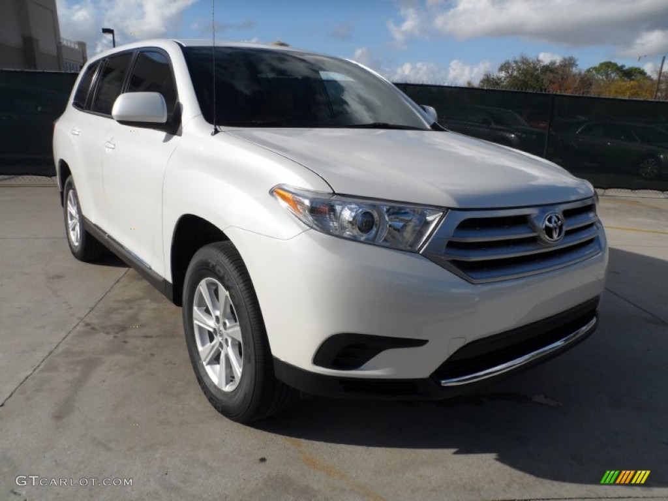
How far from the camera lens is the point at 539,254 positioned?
2430 millimetres

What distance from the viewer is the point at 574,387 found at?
316 cm

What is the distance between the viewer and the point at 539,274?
2375 mm

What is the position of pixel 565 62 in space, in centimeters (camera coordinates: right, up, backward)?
(2025, 1638, -4959)

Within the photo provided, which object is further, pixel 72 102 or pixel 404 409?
pixel 72 102

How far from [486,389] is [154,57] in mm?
2837

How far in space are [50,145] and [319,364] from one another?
9.35 m

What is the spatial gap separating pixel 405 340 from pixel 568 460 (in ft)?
3.45

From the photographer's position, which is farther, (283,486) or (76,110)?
(76,110)

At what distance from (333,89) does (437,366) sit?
83.2 inches

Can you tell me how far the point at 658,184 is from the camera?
10.5m

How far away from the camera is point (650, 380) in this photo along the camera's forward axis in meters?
3.29

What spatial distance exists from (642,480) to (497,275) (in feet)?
3.67

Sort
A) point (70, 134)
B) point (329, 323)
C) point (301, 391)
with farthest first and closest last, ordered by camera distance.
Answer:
point (70, 134), point (301, 391), point (329, 323)

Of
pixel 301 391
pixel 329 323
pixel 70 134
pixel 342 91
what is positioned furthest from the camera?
pixel 70 134

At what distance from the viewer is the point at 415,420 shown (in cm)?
279

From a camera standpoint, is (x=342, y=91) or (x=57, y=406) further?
(x=342, y=91)

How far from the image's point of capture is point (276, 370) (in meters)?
2.29

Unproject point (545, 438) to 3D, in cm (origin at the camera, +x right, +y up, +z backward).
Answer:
(99, -88, -267)

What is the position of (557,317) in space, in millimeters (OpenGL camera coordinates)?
(991, -297, -2520)

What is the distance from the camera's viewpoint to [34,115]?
9641 mm

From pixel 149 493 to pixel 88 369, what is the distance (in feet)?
3.84

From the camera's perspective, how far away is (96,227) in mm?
4289
